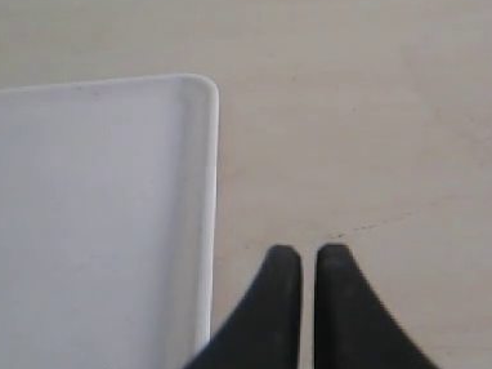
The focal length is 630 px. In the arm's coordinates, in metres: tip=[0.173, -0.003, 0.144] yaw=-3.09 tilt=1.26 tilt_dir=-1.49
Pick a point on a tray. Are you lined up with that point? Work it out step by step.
Tray: pixel (47, 223)
Where the gripper would land if it went straight down: below the picture
Offset right in the picture ≈ -0.159 m
Offset up in the picture ≈ 0.169 m
Picture right, in the arm's axes = (cos(yaw), sin(yaw)) = (cos(-3.09), sin(-3.09)) = (-0.999, -0.052)
Picture up, in the arm's axes = (-sin(yaw), cos(yaw)) = (0.052, -0.999)
Move = offset right * picture right + offset up * picture up = -0.159 * (-0.999, -0.052) + 0.169 * (0.052, -0.999) = (0.168, -0.161) m
Target = tip + move = (0.173, -0.003) + (0.168, -0.161) = (0.341, -0.164) m
Distance to move = sqrt(0.168^2 + (-0.161)^2) = 0.233 m
Lined up (within 0.02 m)? 0.233 >= 0.02, so no
